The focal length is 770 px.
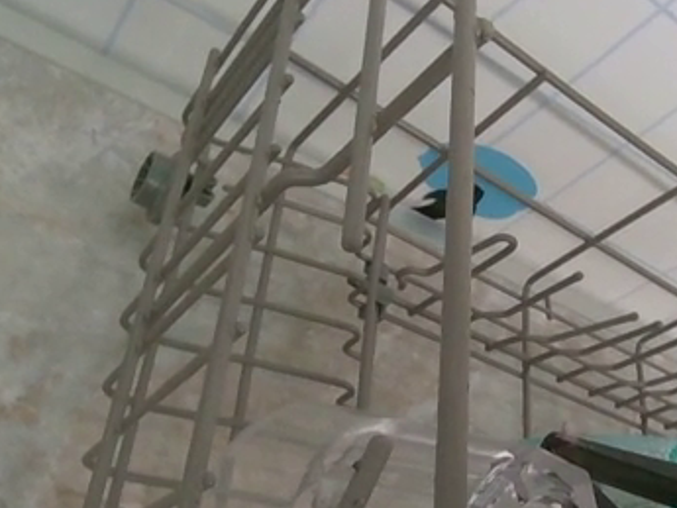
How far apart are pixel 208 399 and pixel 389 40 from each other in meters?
0.303

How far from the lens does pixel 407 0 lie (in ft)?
1.371

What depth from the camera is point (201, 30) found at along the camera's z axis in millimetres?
443

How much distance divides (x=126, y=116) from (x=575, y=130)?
0.262 m

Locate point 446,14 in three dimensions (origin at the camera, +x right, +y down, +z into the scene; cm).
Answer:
(5.9, -12.7, 42.2)

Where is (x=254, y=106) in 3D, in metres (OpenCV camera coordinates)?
(-0.047, -0.084, 0.470)

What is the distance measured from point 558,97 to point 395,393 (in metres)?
0.201

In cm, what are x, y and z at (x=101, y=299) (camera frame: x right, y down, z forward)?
(-10.5, 2.1, 36.1)

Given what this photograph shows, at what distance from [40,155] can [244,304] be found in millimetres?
114

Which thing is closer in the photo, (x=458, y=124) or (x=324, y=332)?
(x=458, y=124)

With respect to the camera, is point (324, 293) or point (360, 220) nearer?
point (360, 220)

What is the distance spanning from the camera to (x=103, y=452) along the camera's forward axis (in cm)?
24.8

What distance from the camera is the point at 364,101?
192 mm

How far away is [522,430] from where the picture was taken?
18.16 inches

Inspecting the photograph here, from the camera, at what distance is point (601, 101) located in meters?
0.458

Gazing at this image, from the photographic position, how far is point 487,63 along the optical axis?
17.56 inches

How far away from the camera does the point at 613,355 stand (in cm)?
53.5

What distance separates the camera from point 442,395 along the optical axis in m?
0.114

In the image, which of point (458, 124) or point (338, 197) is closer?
point (458, 124)

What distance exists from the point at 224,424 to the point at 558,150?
0.282m

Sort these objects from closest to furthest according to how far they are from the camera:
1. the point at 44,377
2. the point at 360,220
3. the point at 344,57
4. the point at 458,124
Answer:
the point at 458,124
the point at 360,220
the point at 44,377
the point at 344,57

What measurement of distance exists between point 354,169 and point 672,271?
1.584ft

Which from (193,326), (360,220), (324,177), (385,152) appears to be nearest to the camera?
(360,220)
